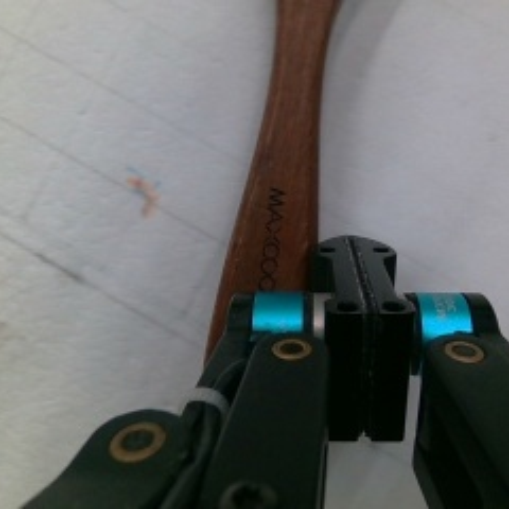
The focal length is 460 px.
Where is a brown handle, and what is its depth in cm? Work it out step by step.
Pixel: (276, 227)
Edge pixels: (248, 174), (317, 188)
Size in the image = sqrt((317 - 248)^2 + (188 - 174)^2) = 70 px
Physical size: about 1.4 cm
Distance from the camera = focal length * physical size / size in the image = 460 * 1.4 / 70 = 9.2 cm
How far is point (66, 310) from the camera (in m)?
0.115
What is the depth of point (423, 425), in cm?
7.1
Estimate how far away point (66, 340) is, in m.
0.115
